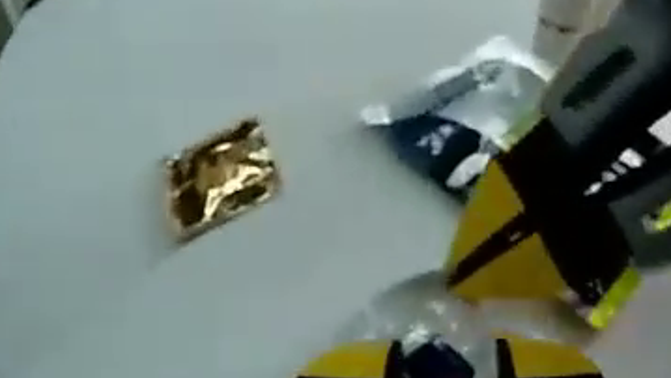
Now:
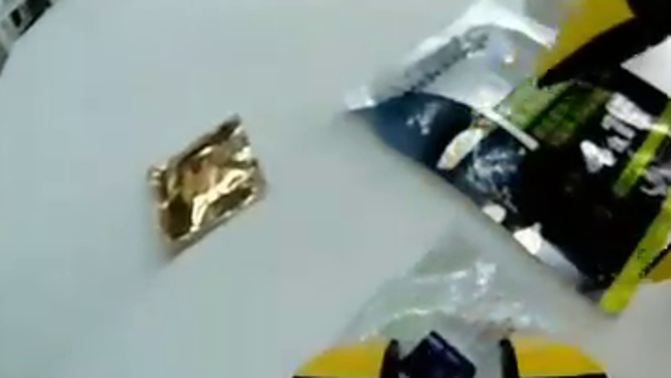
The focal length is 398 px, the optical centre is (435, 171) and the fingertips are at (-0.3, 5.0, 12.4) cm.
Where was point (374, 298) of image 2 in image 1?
[377, 298]
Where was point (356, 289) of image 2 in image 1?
[362, 289]
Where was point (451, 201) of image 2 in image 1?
[456, 216]
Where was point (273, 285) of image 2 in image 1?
[282, 280]
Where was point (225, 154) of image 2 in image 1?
[242, 152]
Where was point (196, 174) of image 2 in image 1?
[212, 167]
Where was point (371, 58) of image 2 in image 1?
[387, 76]
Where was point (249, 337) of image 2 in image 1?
[254, 328]
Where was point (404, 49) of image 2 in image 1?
[421, 73]
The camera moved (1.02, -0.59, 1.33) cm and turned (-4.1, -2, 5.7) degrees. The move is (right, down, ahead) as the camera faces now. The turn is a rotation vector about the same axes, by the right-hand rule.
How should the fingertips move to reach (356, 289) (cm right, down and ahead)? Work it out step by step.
Same point in image 1: (362, 289)
Lens distortion: small
Corrected for the turn = (362, 289) rotated by (4.1, 2, -5.7) degrees = (388, 264)
Shift in x = 388 - 356 = 32 px
Pixels from centre = 388 - 435 = -47 px
Depth = (focal length · move right - pixels from centre · move ahead) / shift = (398 · 1.02 - (-47) · 1.33) / 32 = (405.96 - (-62.51)) / 32 = 468.47 / 32 = 14.6 cm
Right of the camera ≈ -3.1 cm
Down from the camera ≈ 4.5 cm
From the fingertips = (right, down, depth) - fingertips = (-3.1, 4.5, 14.6) - (-0.3, 5.0, 12.4) = (-2.8, -0.5, 2.2) cm
Between the fingers? no
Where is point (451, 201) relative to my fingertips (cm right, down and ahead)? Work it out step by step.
Same point in image 1: (456, 216)
Lens distortion: small
Corrected for the turn = (456, 216) rotated by (4.1, 2, -5.7) degrees = (473, 184)
Shift in x = 473 - 451 = 22 px
Pixels from centre = 473 - 435 = 38 px
Depth = (focal length · move right - pixels from centre · move ahead) / shift = (398 · 1.02 - 38 · 1.33) / 22 = (405.96 - 50.54) / 22 = 355.42 / 22 = 16.2 cm
Right of the camera = (x - centre x) · depth / focal length = (451 - 435) · 16.2 / 398 = 0.7 cm
Down from the camera = (y - centre y) · depth / focal length = (201 - 171) · 16.2 / 398 = 1.2 cm
From the fingertips = (right, down, depth) - fingertips = (0.7, 1.2, 16.2) - (-0.3, 5.0, 12.4) = (1.0, -3.8, 3.8) cm
Between the fingers? no
